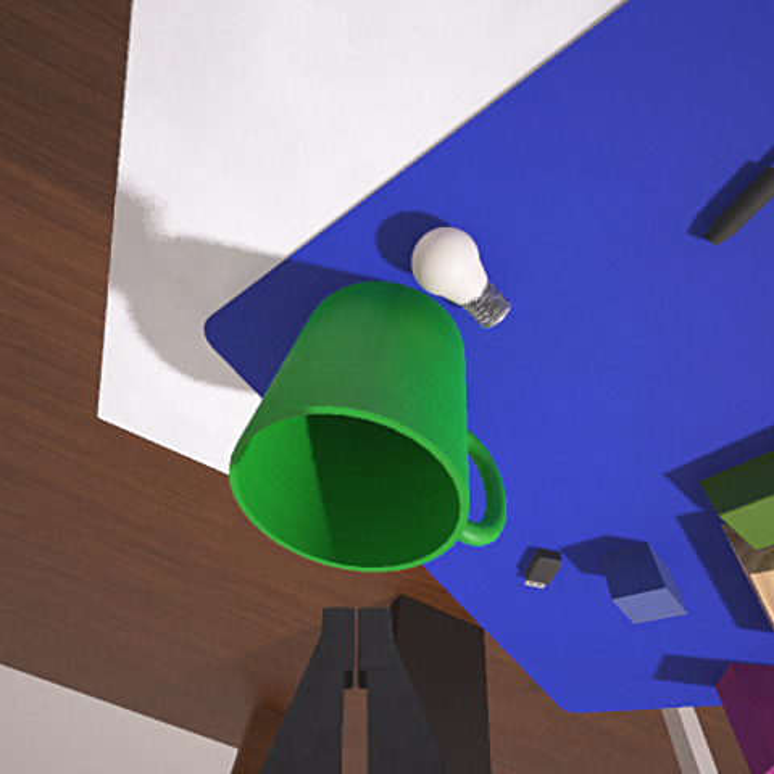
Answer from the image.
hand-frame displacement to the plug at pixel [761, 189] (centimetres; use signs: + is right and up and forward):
(+15.0, +11.4, +8.7)
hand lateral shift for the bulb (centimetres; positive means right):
+4.2
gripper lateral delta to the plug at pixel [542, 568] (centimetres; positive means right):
+13.2
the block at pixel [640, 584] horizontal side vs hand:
right
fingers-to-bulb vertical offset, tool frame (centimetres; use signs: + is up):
+8.2
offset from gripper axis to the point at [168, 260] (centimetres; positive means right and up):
(-10.3, +8.4)
